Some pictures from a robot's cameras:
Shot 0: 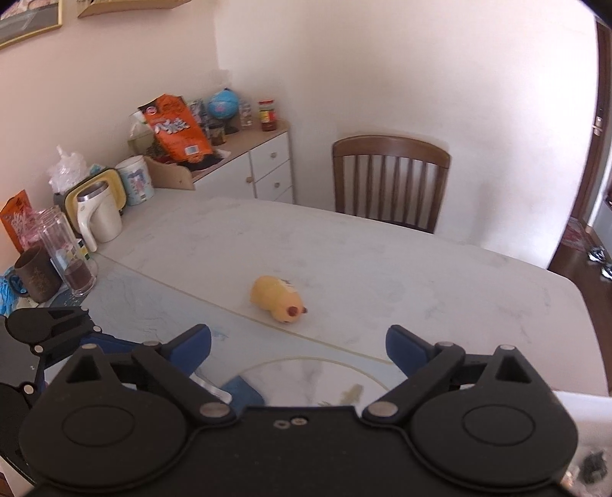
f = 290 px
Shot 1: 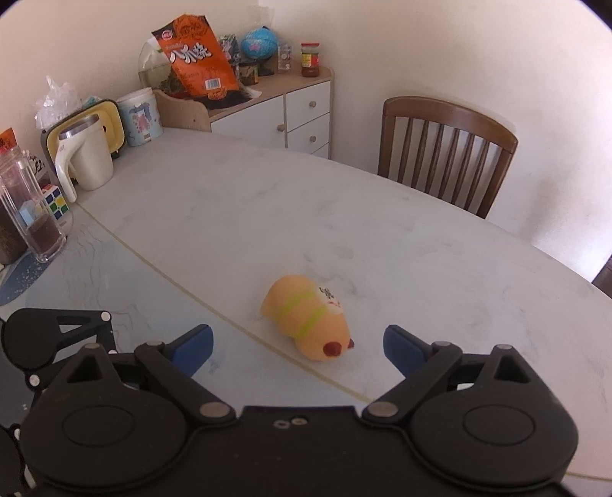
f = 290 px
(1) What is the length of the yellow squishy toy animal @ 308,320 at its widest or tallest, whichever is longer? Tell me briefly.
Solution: I'd say 75 mm.
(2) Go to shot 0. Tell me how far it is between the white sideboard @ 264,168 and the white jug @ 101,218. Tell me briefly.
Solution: I'd say 679 mm.
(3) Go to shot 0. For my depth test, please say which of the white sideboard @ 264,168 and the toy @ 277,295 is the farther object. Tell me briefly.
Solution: The white sideboard lies farther out.
